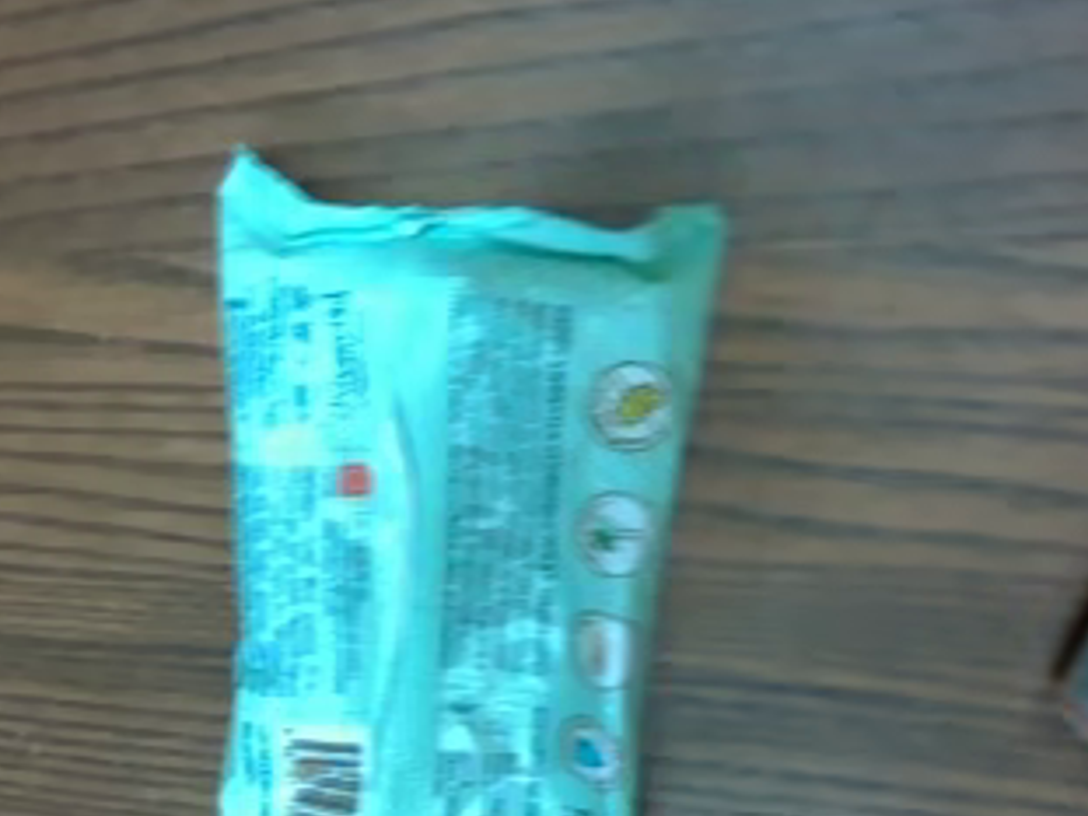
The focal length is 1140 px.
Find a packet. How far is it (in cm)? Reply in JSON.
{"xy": [467, 344], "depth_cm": 16.8}
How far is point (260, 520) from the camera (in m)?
0.185
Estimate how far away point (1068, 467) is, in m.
0.180
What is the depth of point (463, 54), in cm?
18.4
